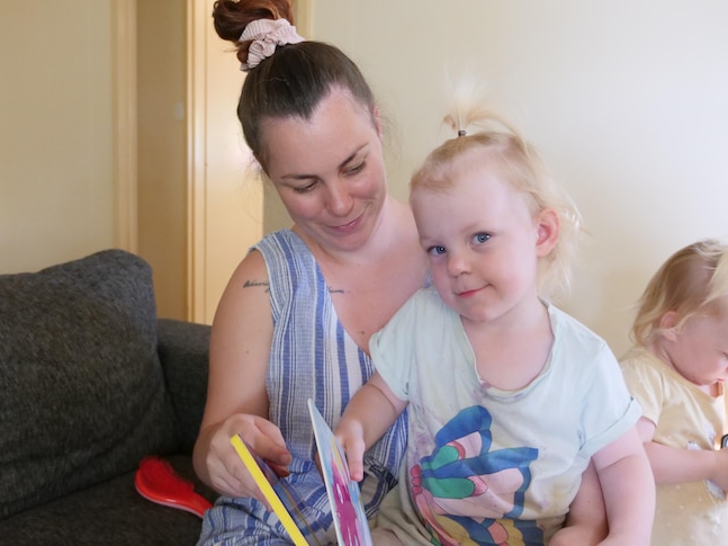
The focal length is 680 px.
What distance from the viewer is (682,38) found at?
173 centimetres

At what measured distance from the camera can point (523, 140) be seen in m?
1.02

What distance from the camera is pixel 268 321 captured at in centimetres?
120

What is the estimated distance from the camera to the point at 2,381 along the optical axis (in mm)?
1441

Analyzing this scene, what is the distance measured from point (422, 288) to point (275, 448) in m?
0.39

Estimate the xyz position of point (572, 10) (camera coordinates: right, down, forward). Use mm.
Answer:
(549, -694, 1853)

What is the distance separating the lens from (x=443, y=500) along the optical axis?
3.31 ft

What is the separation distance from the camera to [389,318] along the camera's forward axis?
122 centimetres

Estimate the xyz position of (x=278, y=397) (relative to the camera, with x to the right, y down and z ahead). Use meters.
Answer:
(-0.15, 0.22, 1.20)

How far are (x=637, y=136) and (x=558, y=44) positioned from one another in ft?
1.08

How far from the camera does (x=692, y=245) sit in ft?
4.52

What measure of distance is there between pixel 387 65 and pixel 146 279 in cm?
101

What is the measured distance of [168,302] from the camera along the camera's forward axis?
13.7 feet

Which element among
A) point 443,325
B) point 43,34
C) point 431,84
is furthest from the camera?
point 43,34

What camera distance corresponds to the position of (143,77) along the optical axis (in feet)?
13.3

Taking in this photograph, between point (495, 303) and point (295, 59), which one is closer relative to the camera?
point (495, 303)

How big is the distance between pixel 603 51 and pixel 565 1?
0.17m

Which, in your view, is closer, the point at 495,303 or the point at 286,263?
the point at 495,303

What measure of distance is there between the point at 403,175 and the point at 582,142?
0.56 metres

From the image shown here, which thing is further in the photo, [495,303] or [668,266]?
[668,266]

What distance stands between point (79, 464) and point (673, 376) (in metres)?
1.33

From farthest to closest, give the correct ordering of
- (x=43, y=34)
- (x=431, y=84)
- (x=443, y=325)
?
(x=43, y=34), (x=431, y=84), (x=443, y=325)

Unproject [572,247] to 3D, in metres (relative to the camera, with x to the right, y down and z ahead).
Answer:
(0.31, -0.04, 1.06)
